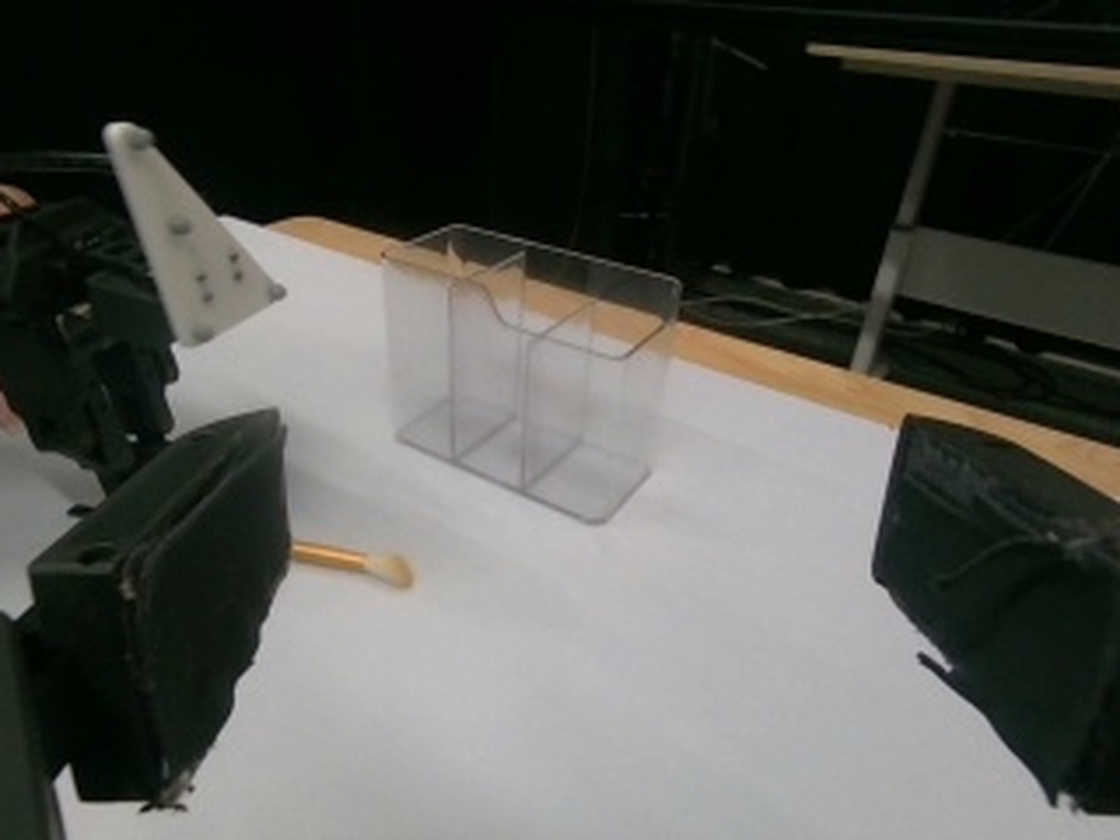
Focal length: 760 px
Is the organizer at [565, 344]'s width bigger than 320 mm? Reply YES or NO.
NO

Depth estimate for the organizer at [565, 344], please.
Its depth is about 312 mm.

